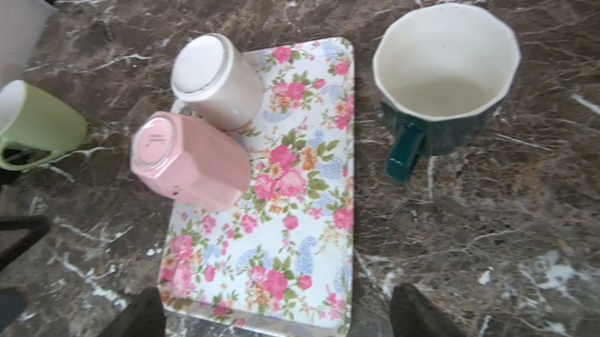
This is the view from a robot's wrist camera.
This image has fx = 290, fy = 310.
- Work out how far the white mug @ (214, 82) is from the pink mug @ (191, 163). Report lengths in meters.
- about 0.087 m
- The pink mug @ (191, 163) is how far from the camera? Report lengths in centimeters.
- about 25.8 cm
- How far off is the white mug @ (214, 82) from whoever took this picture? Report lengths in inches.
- about 11.9 in
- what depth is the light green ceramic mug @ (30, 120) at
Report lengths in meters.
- about 0.407 m
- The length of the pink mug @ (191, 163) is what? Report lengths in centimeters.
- about 12.6 cm
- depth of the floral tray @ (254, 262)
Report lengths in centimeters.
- about 30.5 cm
